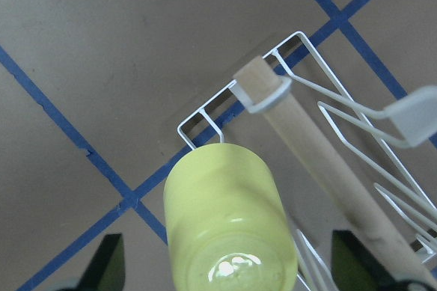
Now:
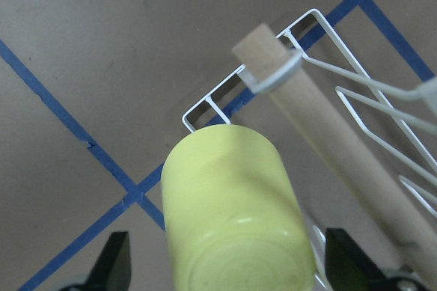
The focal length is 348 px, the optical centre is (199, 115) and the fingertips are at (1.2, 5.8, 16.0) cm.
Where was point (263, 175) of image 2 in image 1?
[253, 184]
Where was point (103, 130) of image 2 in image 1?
[102, 139]
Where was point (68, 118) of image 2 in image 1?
[69, 127]
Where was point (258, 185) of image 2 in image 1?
[249, 192]
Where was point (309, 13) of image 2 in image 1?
[295, 34]
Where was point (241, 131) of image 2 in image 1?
[235, 148]
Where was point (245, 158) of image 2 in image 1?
[239, 170]
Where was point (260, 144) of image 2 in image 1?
[250, 156]
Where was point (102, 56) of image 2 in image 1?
[102, 69]
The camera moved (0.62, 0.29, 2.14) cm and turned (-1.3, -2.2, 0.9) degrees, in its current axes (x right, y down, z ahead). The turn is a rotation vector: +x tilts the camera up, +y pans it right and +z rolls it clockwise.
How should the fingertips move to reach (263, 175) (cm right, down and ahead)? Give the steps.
In image 1: (253, 184)
Lens distortion: small
With the camera's turn undone = (253, 184) rotated by (1.3, 2.2, -0.9) degrees = (268, 175)
Disparity in x = 268 − 263 = 5 px, too small to triangulate
Depth ≈ 16.3 cm
Right of the camera = (x − centre x) × depth ÷ focal length = (263 − 199) × 16.3 ÷ 348 = 3.0 cm
Down from the camera = (y − centre y) × depth ÷ focal length = (175 − 115) × 16.3 ÷ 348 = 2.8 cm
Offset = (right, down, depth) − fingertips = (3.0, 2.8, 16.3) − (1.2, 5.8, 16.0) = (1.8, -3.0, 0.3) cm
Would closing now pinch that exact spot? no
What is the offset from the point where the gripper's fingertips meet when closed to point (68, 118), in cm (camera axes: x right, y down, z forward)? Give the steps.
In image 1: (69, 127)
Lens distortion: small
With the camera's turn undone = (69, 127) rotated by (1.3, 2.2, -0.9) degrees = (84, 121)
Disparity in x = 84 − 68 = 16 px
Pixels from centre = 84 − 199 = -115 px
Depth = (focal length × move right − pixels from centre × move ahead) ÷ disparity = (348 × 0.62 − (-115) × 2.14) ÷ 16 = (215.76 − (-246.1)) ÷ 16 = 461.86 ÷ 16 = 28.9 cm
Right of the camera = (x − centre x) × depth ÷ focal length = (68 − 199) × 28.9 ÷ 348 = -10.9 cm
Down from the camera = (y − centre y) × depth ÷ focal length = (118 − 115) × 28.9 ÷ 348 = 0.2 cm
Offset = (right, down, depth) − fingertips = (-10.9, 0.2, 28.9) − (1.2, 5.8, 16.0) = (-12.1, -5.6, 12.9) cm
Would closing now pinch that exact spot? no
